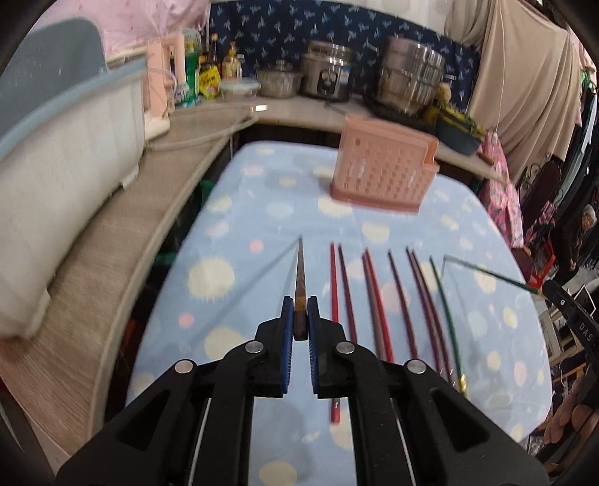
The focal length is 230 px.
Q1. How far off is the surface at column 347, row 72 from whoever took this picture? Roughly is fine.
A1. Maybe 73 centimetres.

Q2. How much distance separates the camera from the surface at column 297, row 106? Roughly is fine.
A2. Maybe 71 centimetres.

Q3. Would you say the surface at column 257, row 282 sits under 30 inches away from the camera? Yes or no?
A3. Yes.

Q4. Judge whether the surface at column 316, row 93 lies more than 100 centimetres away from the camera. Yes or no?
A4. No.

